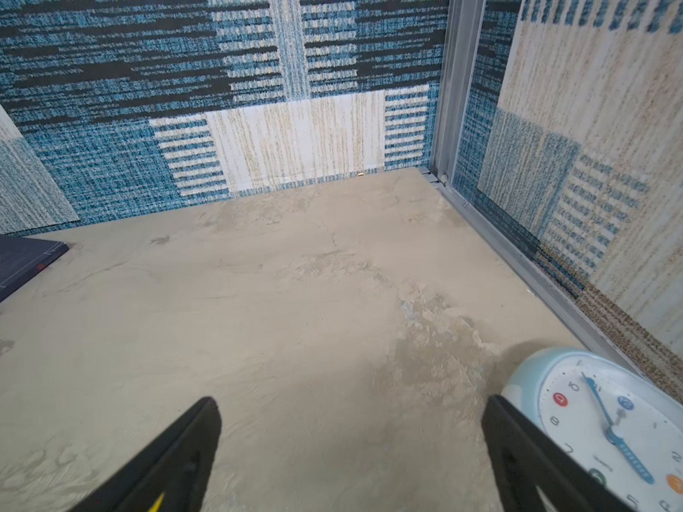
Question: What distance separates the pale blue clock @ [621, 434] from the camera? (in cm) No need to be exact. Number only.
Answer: 16

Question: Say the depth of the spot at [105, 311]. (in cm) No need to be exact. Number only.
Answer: 29

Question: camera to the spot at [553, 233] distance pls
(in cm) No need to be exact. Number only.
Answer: 30

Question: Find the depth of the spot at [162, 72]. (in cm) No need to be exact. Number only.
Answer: 36

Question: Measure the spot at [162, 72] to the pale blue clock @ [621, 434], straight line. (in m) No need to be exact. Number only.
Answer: 0.52

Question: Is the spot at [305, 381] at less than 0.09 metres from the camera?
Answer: No

